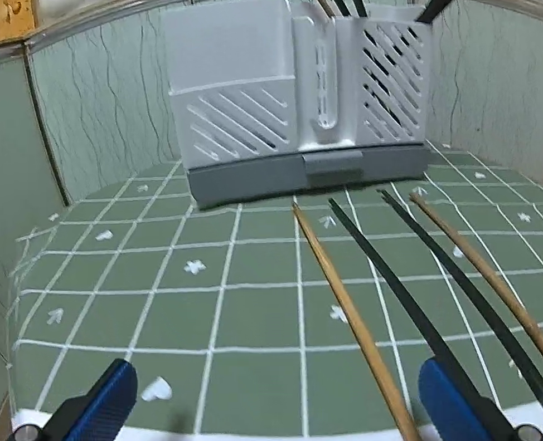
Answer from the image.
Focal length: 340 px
[INFO] the point at (127, 92) camera depth: 0.704 m.
[INFO] the point at (113, 175) depth from viewpoint: 0.808 m.
[INFO] dist the point at (113, 175) to the point at (479, 210): 0.804 m.
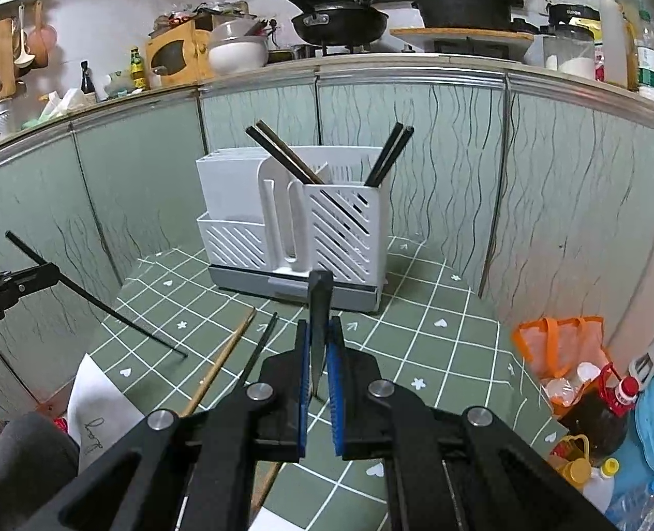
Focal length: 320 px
[INFO] the point at (554, 435) camera depth: 0.251 m.
[INFO] the point at (448, 173) depth from viewpoint: 0.654 m.
[INFO] dist the point at (554, 435) to the point at (448, 173): 0.566 m.
